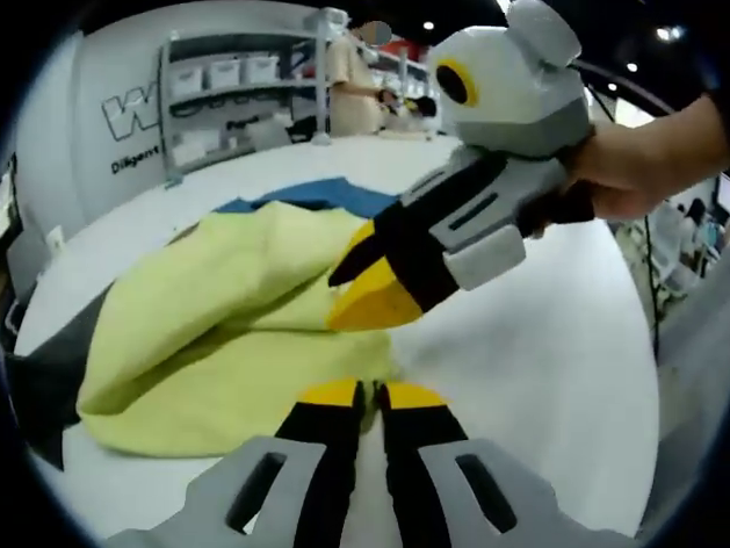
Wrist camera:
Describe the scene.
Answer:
Two grippers with yellow and black tips are over a white table holding a pile of cloth, with a yellow-green piece in front and blue and dark pieces behind it. A hand holds the gripper on the right. In the background, a person stands near shelves with white bins.
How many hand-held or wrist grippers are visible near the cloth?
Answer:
There are two grippers visible.
i need the depth for the spot at (500, 80)
(Unit: millimeters)
Answer:
65 mm
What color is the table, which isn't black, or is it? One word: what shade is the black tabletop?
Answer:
White
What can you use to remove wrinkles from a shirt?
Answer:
An iron or steamer
Is the soft yellow-green cloth garment @ (226, 331) less than 70 mm out from the lens? (Y/N)
Answer:
N
